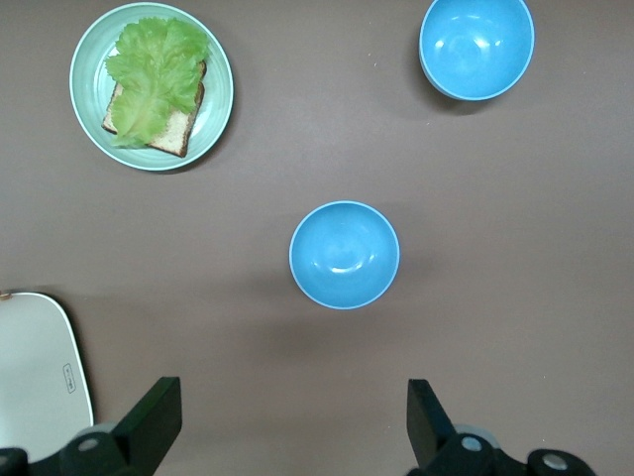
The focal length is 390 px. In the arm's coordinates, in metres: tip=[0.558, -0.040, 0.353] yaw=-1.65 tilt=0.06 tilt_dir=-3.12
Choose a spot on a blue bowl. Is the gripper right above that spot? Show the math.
Blue bowl: pixel (345, 254)
Spot straight below the gripper: (310, 251)
Error right in the picture ~ 0.046 m
Error up in the picture ~ -0.006 m
Picture right, in the arm's axes = (cos(yaw), sin(yaw)) = (cos(-1.65), sin(-1.65)) = (-0.079, -0.997)
Picture up, in the arm's axes = (-sin(yaw), cos(yaw)) = (0.997, -0.079)
Move = error right * picture right + error up * picture up = 0.046 * (-0.079, -0.997) + (-0.006) * (0.997, -0.079) = (-0.010, -0.045) m
Goal = tip + move = (0.558, -0.040) + (-0.010, -0.045) = (0.548, -0.085) m
Length of the move = sqrt((-0.010)**2 + (-0.045)**2) = 0.046 m
Lined up (within 0.02 m)? 0.046 >= 0.02, so no
